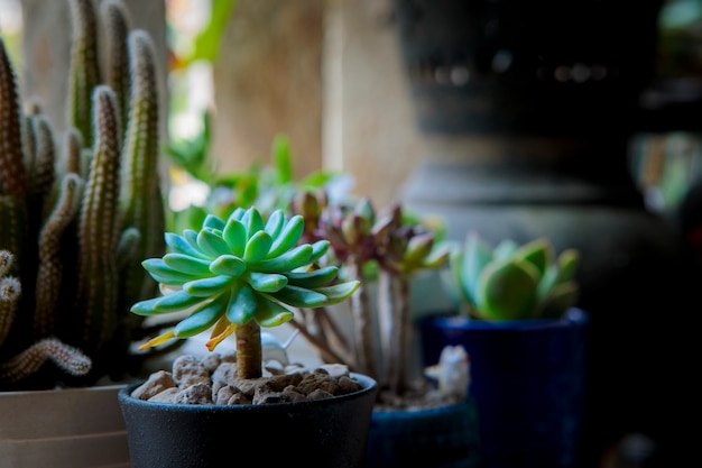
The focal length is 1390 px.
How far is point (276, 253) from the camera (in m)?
0.494
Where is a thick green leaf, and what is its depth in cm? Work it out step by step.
Position in the image: (471, 265)
Edges: (468, 302), (476, 234)
Apparent size = √((476 - 468)² + (302 - 234)²) = 68 px
Real size ≈ 3.9 cm
Distance = focal length × real size / apparent size = 1390 × 3.9 / 68 = 79.7 cm
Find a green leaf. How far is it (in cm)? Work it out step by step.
Position in the image: (165, 303)
Edges: (131, 310), (201, 297)
Apparent size = √((201 - 131)² + (310 - 297)²) = 71 px
Real size ≈ 2.5 cm
Distance = focal length × real size / apparent size = 1390 × 2.5 / 71 = 48.9 cm
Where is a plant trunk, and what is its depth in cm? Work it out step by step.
Position in the image: (362, 322)
Edges: (356, 256), (369, 376)
Apparent size = √((369 - 356)² + (376 - 256)²) = 121 px
Real size ≈ 5.7 cm
Distance = focal length × real size / apparent size = 1390 × 5.7 / 121 = 65.5 cm
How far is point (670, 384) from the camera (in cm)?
98.1
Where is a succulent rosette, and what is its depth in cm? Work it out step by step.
Position in the image: (241, 276)
Edges: (134, 305), (338, 267)
Apparent size = √((338 - 134)² + (305 - 267)²) = 208 px
Real size ≈ 7.3 cm
Distance = focal length × real size / apparent size = 1390 × 7.3 / 208 = 48.8 cm
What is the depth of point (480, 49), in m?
0.979
